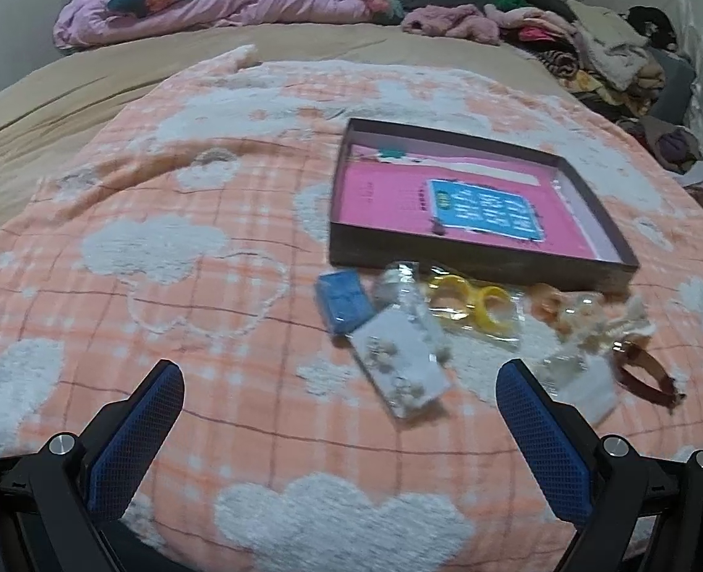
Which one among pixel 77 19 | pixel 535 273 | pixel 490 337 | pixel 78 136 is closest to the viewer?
pixel 490 337

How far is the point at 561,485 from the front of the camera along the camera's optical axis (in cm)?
6.9

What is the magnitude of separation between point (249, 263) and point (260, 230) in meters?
0.046

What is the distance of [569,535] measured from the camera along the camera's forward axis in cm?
19.2

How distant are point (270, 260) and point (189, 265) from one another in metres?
0.068

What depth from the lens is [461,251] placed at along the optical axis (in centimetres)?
28.9

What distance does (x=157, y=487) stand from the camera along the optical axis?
0.625 feet

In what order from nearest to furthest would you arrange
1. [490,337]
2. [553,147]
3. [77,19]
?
[490,337] < [553,147] < [77,19]

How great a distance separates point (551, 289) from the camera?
30.1 centimetres

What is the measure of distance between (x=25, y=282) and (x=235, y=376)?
225 mm

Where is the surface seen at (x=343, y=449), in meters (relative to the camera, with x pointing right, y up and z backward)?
(-0.004, -0.100, -0.217)

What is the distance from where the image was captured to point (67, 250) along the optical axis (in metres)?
0.286

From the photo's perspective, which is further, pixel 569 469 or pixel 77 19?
pixel 77 19

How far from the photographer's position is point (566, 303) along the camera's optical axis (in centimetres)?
28.9

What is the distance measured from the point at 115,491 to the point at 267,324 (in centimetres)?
20.2

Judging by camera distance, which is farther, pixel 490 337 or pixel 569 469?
pixel 490 337

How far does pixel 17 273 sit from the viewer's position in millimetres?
253

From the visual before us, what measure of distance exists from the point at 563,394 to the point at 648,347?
150 mm

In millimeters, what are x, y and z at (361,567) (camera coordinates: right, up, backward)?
(8, -173, -186)

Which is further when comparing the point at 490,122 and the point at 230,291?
the point at 490,122

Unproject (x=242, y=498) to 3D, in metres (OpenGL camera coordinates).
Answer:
(-0.063, -0.127, -0.195)

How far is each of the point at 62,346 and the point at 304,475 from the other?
0.657 ft

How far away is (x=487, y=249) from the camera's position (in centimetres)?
28.6
